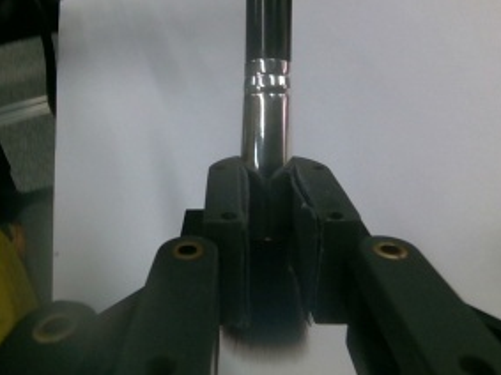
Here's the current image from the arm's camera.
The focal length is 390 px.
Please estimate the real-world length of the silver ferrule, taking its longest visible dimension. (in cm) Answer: roughly 2.5 cm
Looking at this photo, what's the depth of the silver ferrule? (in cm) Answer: roughly 8.2 cm
